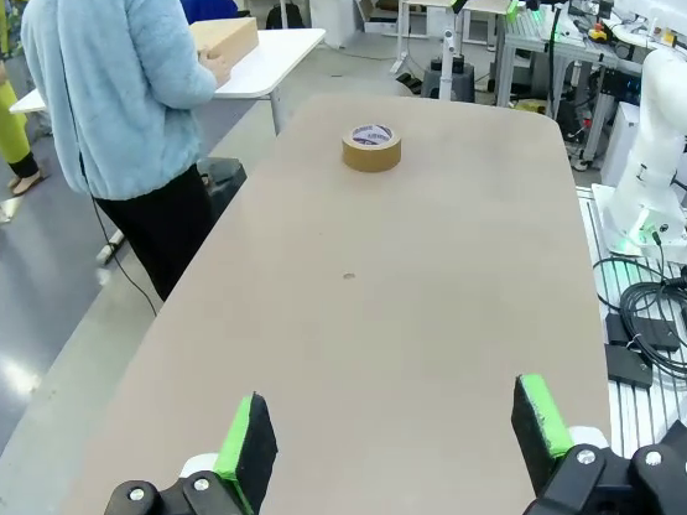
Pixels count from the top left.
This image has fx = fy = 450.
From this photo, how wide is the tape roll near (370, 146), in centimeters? 10.2 cm
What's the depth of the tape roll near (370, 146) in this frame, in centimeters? 77.5 cm
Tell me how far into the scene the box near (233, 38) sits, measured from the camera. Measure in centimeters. 120.7 cm
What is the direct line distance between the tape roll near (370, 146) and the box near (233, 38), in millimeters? 760 mm
